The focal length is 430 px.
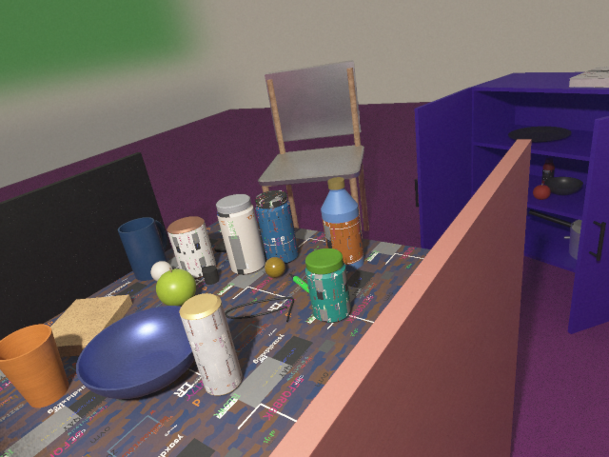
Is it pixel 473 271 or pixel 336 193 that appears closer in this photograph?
pixel 473 271

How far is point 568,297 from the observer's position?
1569 millimetres

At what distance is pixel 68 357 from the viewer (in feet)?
2.336

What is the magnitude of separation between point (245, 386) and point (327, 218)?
324 mm

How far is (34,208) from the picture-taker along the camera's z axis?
1.071 meters

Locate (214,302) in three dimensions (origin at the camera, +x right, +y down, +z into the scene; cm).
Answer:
(-11.3, 9.3, 54.6)

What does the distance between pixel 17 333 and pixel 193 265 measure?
0.317m

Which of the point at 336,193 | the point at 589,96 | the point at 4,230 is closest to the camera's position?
the point at 336,193

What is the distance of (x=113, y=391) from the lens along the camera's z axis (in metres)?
0.551

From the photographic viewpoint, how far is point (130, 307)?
82.0cm

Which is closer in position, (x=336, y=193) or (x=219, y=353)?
(x=219, y=353)

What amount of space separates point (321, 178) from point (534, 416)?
3.601 feet

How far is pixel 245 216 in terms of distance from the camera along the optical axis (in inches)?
32.01

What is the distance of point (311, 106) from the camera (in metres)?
2.068

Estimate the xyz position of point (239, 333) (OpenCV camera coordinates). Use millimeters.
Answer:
(-105, 169, 698)

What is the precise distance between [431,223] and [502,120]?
0.599 m

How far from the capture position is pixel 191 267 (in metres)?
0.866
